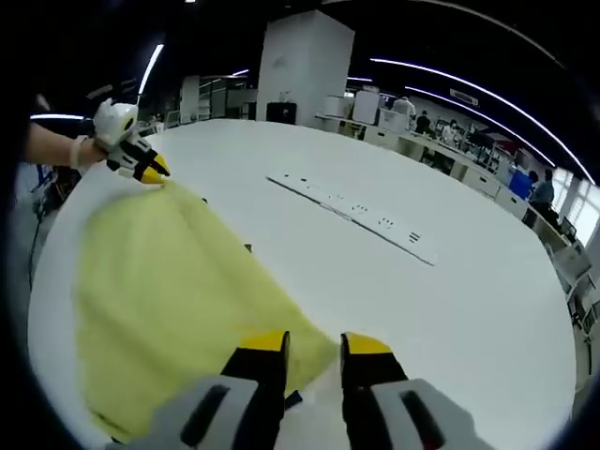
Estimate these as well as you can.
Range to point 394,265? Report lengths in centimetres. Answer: 19.2 centimetres.
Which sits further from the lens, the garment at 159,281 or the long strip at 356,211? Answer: The long strip.
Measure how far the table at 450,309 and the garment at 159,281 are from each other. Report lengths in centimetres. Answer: 26.8 centimetres.
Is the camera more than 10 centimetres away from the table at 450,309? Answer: Yes.
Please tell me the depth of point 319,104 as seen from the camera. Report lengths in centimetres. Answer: 237.5 centimetres.
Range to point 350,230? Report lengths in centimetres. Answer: 23.4 centimetres.
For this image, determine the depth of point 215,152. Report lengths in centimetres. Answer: 45.6 centimetres.
